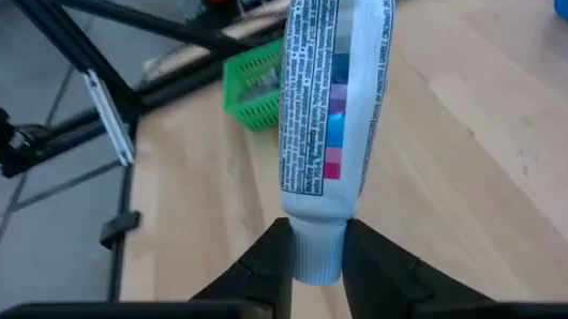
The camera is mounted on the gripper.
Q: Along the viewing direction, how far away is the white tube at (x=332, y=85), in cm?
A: Approximately 8.6 cm.
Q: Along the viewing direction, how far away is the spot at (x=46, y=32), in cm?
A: Approximately 48.6 cm.
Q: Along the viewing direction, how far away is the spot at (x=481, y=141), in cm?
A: Approximately 35.1 cm.
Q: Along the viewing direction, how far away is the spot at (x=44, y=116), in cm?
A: Approximately 268.6 cm.
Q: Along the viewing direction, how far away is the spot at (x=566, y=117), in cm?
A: Approximately 33.6 cm.
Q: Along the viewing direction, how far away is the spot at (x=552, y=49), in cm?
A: Approximately 39.5 cm.
